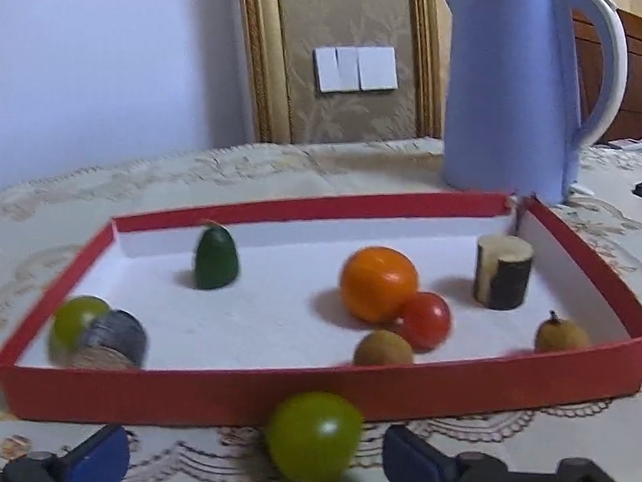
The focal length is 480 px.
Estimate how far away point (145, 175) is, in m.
0.59
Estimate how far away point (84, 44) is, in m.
0.80
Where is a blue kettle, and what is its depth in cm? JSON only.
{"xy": [515, 131], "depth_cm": 38.0}
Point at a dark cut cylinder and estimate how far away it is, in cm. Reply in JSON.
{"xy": [505, 256], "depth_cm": 24.0}
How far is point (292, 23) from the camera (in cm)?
79.2
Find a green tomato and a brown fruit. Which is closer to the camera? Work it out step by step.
Green tomato: at (311, 434), depth ≈ 16.1 cm
Brown fruit: at (383, 346), depth ≈ 20.2 cm
Depths: 16.1 < 20.2
Closer to the camera: green tomato
